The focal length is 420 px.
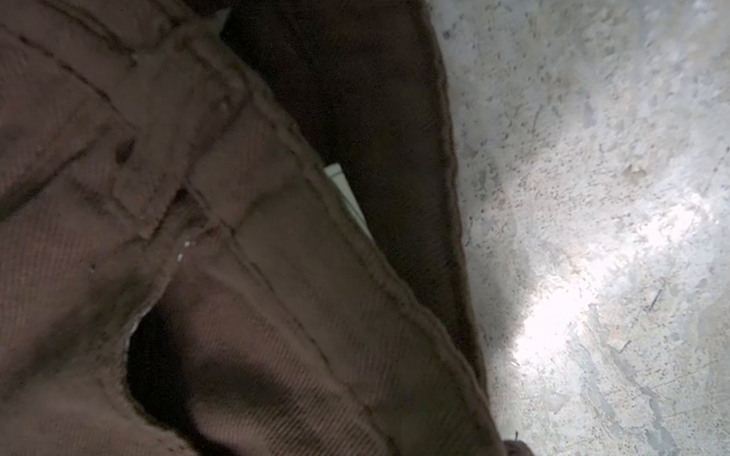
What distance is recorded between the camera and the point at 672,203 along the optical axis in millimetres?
107

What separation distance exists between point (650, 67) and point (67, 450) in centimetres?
19.5

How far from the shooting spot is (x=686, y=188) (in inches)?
4.13

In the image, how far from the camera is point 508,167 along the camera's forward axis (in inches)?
4.65

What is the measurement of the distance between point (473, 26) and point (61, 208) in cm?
11.3

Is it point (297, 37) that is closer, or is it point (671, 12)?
point (671, 12)

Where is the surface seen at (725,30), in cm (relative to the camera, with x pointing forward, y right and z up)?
(9.1, 8.8, 4.6)

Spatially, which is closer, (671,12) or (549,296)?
(671,12)

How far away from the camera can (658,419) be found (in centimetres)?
13.2

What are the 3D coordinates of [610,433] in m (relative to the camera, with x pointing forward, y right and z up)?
(0.140, 0.091, -0.072)

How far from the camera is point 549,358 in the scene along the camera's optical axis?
0.136 metres

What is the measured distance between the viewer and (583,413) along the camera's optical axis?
0.140 meters

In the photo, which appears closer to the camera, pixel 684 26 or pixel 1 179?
pixel 684 26

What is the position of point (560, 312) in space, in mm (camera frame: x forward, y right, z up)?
(129, 65, -27)

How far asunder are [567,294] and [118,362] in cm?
13.0

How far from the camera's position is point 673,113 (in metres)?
0.100

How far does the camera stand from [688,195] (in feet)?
0.346

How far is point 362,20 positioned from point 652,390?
5.69 inches

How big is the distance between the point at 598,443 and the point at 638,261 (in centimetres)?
7.2

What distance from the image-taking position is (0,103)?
0.119 meters

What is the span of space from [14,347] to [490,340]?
5.53 inches
